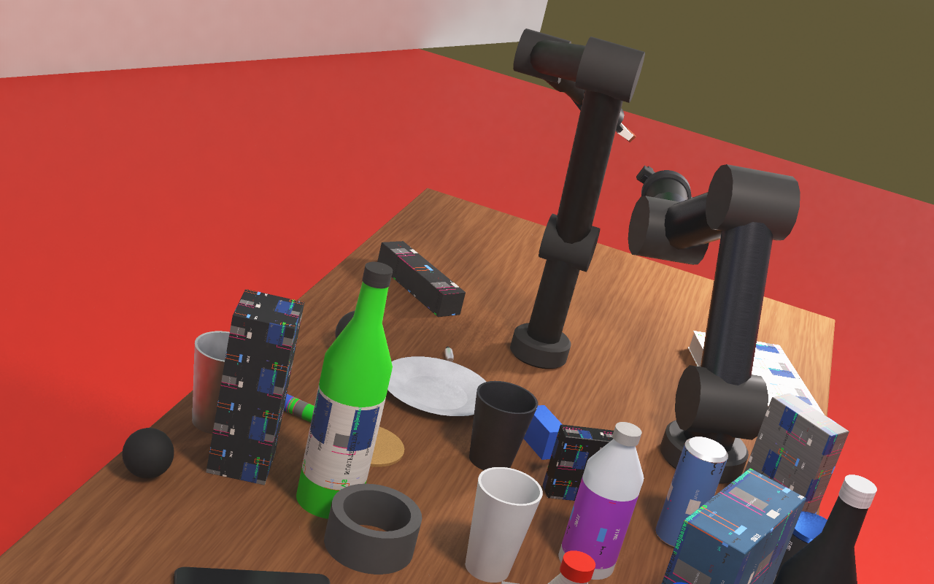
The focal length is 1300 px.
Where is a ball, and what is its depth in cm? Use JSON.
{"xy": [148, 452], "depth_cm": 144.0}
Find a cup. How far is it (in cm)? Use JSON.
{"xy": [500, 423], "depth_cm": 160.8}
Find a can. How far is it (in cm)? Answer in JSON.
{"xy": [691, 485], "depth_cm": 154.7}
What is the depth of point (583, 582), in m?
1.17
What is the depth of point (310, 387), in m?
1.74
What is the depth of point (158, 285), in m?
3.46
